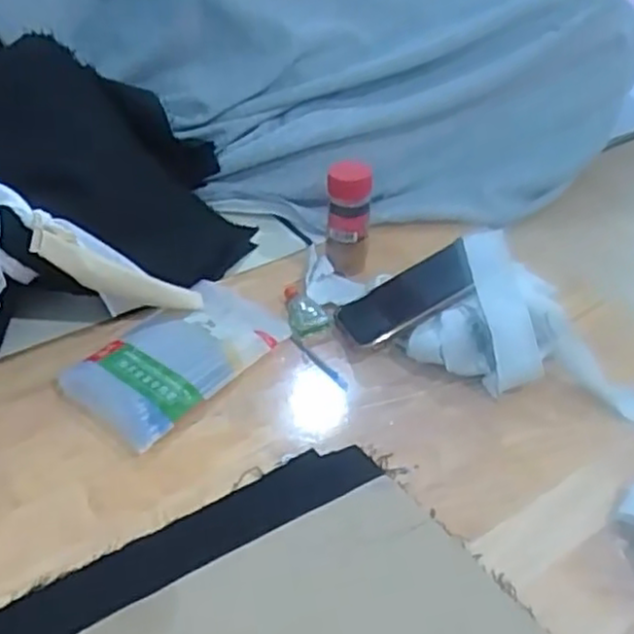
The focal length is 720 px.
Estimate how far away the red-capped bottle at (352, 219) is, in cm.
68.3
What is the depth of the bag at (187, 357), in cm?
60.5
